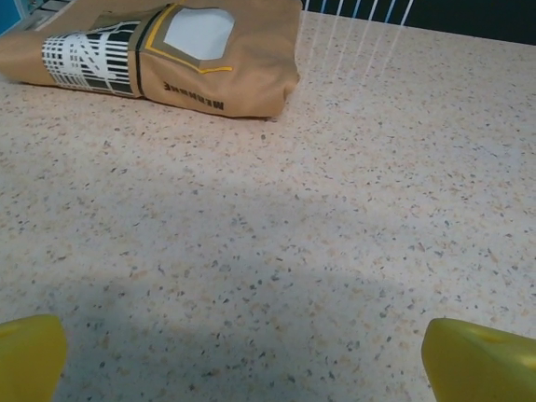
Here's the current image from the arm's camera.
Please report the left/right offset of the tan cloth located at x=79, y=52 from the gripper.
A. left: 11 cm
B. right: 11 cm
A

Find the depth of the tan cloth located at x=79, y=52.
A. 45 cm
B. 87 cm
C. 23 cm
C

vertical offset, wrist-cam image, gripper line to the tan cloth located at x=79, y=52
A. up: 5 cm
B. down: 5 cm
A

